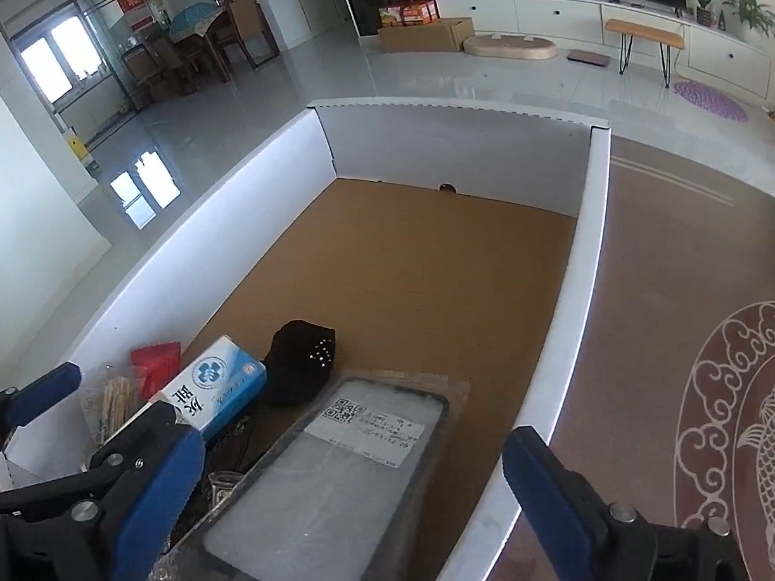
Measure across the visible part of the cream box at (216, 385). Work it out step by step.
True size: about 4.0 cm
Edges: (192, 361), (242, 411)
Apparent size = sqrt((242 - 192)^2 + (411 - 361)^2) = 71 px
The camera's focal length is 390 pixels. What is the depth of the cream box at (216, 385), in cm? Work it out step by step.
Depth = focal length * true size / apparent size = 390 * 4.0 / 71 = 22.0 cm
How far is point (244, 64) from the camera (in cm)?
334.3
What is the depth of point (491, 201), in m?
0.34
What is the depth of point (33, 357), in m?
1.45
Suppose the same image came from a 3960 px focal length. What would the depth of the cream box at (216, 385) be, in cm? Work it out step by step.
Depth = focal length * true size / apparent size = 3960 * 4.0 / 71 = 223.1 cm
